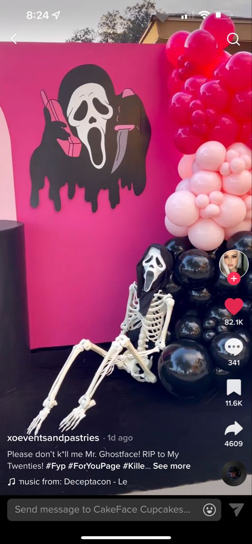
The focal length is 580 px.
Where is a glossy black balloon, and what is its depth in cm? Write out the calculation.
Pixel: (186, 369)
Opposite edges: (173, 342), (198, 395)
Size in pixels = √((198 - 173)² + (395 - 342)²) = 59 px
True size ≈ 42.0 cm
Depth = focal length · true size / size in pixels = 580 · 42.0 / 59 = 412.9 cm
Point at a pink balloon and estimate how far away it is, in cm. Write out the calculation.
Pixel: (205, 234)
Opposite edges: (188, 231), (224, 237)
Size in pixels = √((224 - 188)² + (237 - 231)²) = 36 px
True size ≈ 25.9 cm
Depth = focal length · true size / size in pixels = 580 · 25.9 / 36 = 417.3 cm
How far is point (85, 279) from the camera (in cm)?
462.9
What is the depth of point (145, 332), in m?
4.647
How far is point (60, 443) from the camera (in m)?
3.663
